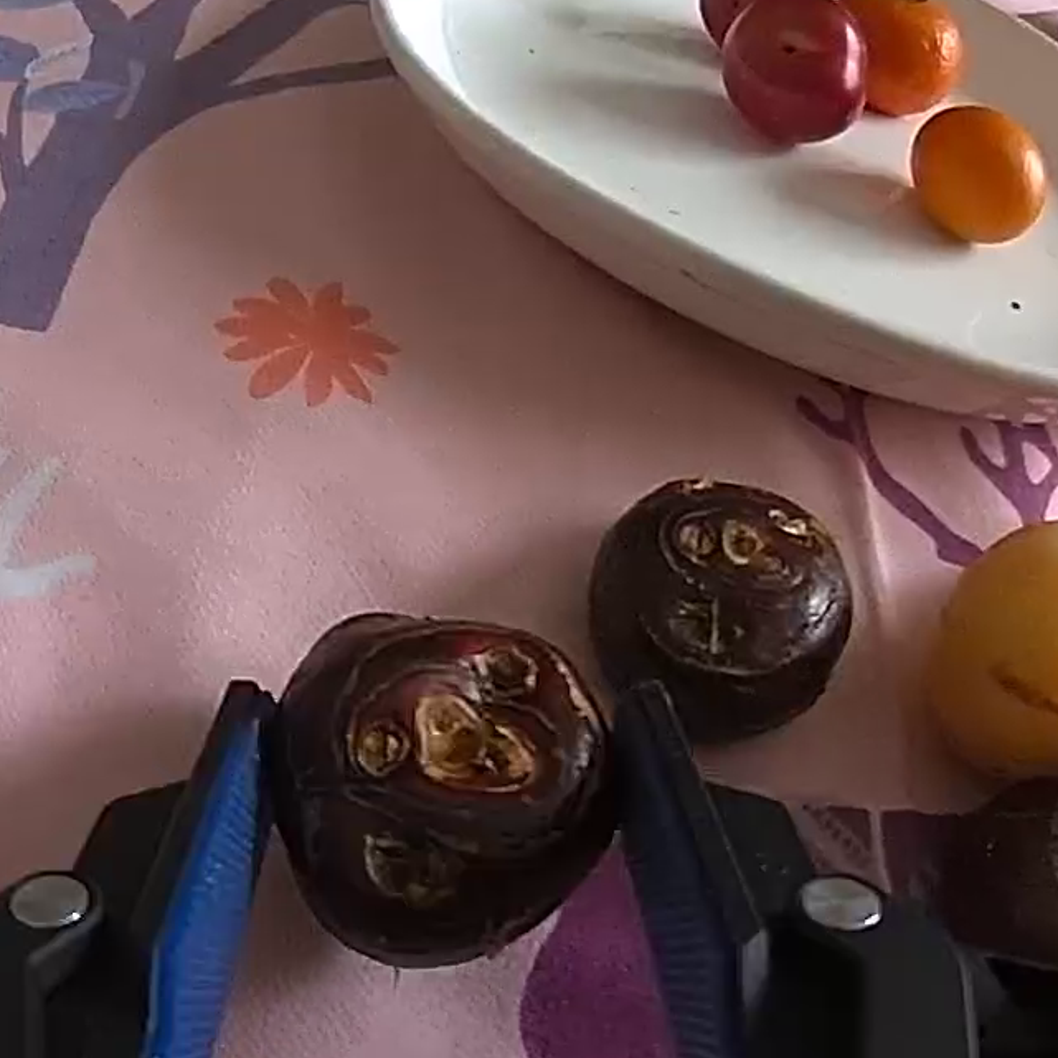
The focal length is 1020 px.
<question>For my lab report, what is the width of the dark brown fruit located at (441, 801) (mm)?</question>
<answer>around 37 mm</answer>
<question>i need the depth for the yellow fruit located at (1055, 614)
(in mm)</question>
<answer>around 124 mm</answer>
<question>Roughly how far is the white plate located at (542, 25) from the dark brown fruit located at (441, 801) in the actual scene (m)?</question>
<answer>around 0.244 m</answer>
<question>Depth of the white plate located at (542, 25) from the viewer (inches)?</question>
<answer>around 11.0 in</answer>
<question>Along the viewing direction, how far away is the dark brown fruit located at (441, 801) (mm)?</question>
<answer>around 103 mm</answer>
